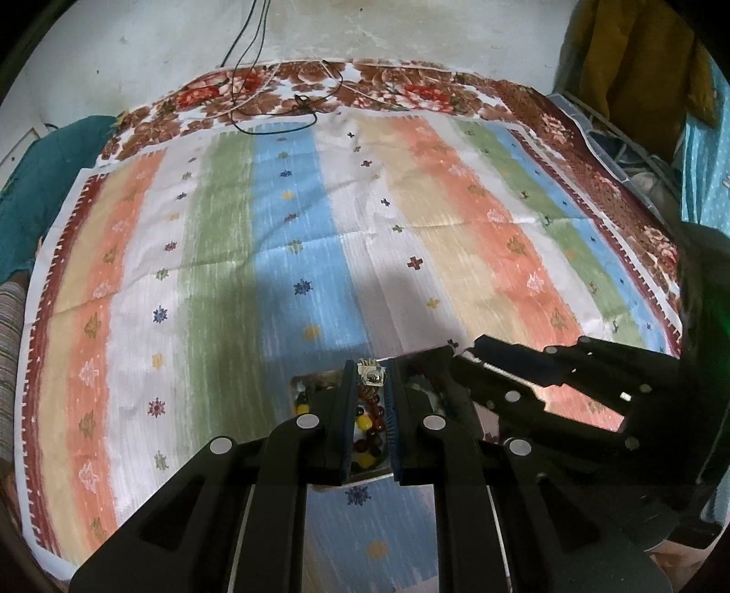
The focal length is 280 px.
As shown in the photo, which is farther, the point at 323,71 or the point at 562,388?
the point at 323,71

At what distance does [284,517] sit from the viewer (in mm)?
43

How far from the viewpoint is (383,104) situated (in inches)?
24.21

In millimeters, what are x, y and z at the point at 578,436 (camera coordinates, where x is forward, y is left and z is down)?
(73, -77, 50)

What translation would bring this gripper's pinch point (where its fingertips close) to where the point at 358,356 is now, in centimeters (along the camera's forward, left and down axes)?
(15.6, 1.2, 2.2)

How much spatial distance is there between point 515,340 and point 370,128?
50.9 cm

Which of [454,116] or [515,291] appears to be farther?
[454,116]

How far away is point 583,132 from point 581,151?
0.12m

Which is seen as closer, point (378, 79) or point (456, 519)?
point (456, 519)

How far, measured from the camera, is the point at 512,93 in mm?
734

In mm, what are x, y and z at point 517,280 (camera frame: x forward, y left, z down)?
(367, -214, -30)

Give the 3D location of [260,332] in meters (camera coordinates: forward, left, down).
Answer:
(0.285, 0.118, 0.033)

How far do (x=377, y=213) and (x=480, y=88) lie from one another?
2.604ft

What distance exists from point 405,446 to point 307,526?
20.9 centimetres

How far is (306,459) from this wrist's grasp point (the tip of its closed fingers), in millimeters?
66

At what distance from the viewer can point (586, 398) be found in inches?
10.97

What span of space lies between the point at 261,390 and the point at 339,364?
3.32 inches

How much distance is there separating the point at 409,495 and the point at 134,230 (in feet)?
1.74

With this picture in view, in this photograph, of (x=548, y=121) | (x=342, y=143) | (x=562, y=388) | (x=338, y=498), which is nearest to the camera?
(x=338, y=498)

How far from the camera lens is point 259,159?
1.439 ft

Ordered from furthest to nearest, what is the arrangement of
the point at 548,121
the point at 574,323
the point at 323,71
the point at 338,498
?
1. the point at 548,121
2. the point at 323,71
3. the point at 574,323
4. the point at 338,498

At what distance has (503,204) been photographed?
18.02 inches

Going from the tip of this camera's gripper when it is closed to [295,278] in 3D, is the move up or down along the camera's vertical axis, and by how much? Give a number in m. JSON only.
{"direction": "up", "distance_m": 0.062}

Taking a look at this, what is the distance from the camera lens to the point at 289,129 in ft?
1.65

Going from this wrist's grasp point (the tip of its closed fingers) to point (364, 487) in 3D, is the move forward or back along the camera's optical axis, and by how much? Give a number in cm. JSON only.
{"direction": "forward", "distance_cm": 8.5}

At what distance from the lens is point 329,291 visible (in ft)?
1.05

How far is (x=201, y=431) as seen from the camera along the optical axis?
21.5 centimetres
